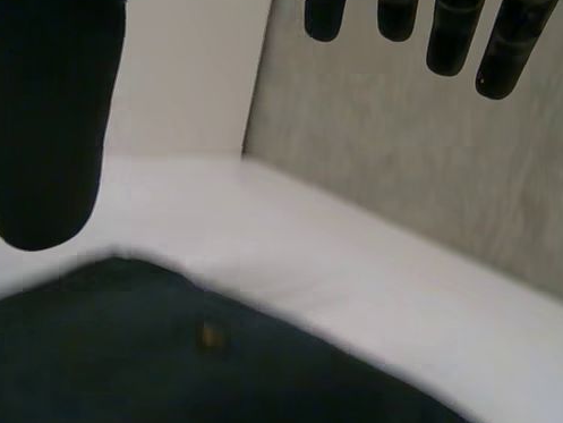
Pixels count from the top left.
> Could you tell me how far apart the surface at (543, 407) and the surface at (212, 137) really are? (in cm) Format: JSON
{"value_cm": 74}
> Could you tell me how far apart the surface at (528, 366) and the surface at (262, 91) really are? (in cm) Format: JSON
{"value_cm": 74}
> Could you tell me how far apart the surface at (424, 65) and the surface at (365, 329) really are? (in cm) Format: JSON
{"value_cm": 46}
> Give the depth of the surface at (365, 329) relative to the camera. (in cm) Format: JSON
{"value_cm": 41}
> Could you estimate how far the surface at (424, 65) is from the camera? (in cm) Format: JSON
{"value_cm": 69}
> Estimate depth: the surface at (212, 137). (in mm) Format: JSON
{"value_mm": 924}
